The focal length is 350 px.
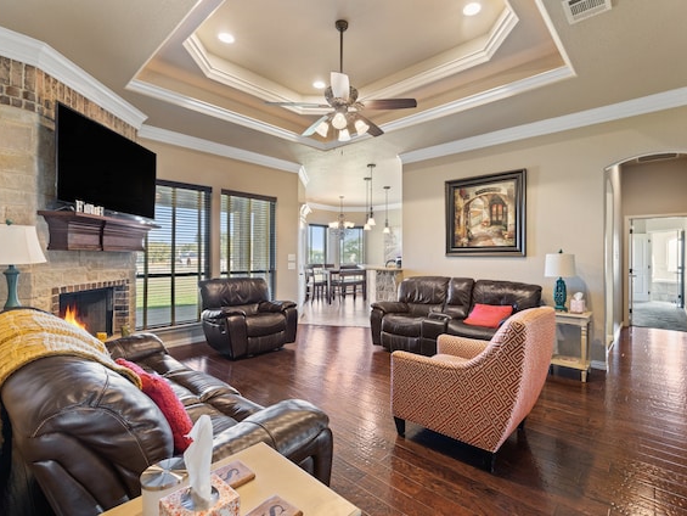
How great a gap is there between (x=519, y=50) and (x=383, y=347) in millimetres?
3745

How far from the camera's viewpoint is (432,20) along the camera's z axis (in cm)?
318

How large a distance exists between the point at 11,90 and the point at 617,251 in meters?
7.88

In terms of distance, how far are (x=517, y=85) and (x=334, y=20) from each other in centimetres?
194

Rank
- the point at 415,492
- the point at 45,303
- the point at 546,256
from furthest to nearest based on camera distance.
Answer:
the point at 546,256
the point at 45,303
the point at 415,492

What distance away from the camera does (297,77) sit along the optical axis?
167 inches

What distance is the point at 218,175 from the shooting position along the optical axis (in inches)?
217

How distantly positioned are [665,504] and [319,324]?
17.5ft

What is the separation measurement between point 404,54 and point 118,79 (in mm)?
2886

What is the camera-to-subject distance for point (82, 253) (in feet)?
12.1

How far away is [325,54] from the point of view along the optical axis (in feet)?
12.3

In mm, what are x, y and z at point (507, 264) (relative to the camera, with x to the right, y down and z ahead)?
(2265, 93, 4777)

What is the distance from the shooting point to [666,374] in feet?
12.3

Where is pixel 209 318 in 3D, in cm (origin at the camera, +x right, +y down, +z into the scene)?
(-171, 77, 460)

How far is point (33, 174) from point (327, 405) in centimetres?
320

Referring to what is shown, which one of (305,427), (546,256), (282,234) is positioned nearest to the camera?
(305,427)

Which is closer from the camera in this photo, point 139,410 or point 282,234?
point 139,410

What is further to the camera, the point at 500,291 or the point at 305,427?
the point at 500,291

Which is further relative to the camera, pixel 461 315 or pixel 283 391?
pixel 461 315

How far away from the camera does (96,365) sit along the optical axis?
1197 millimetres

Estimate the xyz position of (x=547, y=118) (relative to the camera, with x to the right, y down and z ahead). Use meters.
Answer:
(2.50, -1.70, 4.22)

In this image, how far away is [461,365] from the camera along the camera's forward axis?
7.10 ft

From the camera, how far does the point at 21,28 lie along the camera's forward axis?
2.78 m
